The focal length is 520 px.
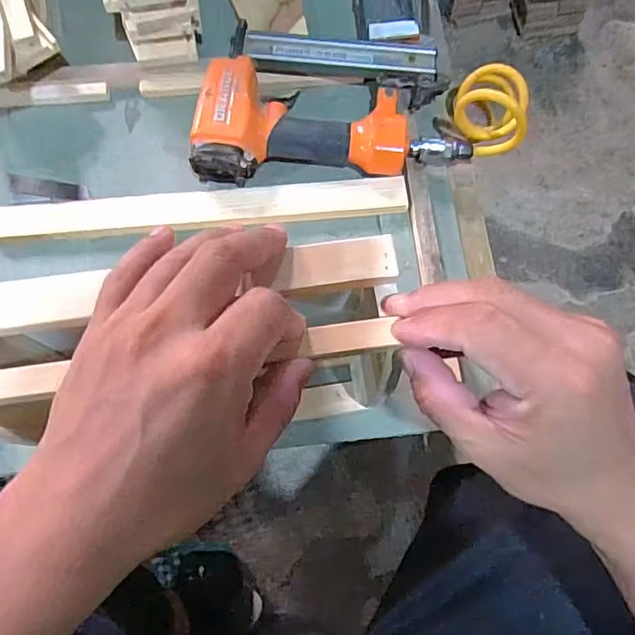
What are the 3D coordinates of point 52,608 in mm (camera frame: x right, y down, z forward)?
(-95, 104, 188)

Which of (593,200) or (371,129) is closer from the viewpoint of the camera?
(371,129)

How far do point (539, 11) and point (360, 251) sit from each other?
115.3 cm

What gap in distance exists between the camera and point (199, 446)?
196mm

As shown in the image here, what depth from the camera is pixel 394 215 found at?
19.79 inches

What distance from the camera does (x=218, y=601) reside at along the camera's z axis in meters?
0.805

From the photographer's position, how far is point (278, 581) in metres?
0.839

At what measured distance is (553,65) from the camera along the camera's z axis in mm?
1173

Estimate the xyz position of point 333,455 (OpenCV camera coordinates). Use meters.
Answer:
(0.027, 0.234, 0.892)

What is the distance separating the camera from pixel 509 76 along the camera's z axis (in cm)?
48.6

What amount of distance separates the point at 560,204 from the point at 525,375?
38.43 inches

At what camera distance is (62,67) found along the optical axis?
1.730ft

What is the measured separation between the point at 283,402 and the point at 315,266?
73 millimetres

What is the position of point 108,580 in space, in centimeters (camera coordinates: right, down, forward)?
(-7.9, 9.9, 19.7)

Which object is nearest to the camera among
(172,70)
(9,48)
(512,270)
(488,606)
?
(488,606)

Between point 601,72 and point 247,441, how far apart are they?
132.5 centimetres

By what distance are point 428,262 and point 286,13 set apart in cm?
31.9

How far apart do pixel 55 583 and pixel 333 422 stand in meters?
0.277

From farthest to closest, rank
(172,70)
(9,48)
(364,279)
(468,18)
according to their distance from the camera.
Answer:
1. (468,18)
2. (172,70)
3. (9,48)
4. (364,279)

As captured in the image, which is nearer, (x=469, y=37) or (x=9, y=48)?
(x=9, y=48)

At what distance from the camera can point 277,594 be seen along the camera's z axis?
83.2 centimetres

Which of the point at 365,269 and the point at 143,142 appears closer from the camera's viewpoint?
the point at 365,269

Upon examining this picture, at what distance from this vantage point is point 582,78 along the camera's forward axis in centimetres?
117.2
